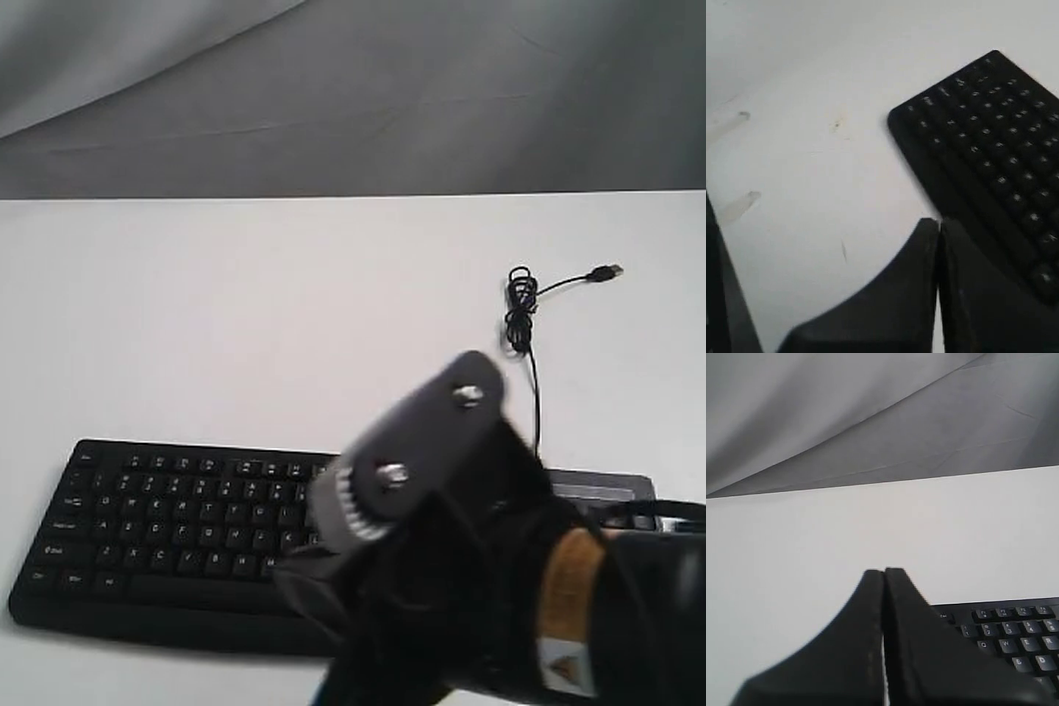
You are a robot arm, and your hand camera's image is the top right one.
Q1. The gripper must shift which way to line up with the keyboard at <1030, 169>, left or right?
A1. Right.

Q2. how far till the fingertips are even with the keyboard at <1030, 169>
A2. 17.0 centimeters.

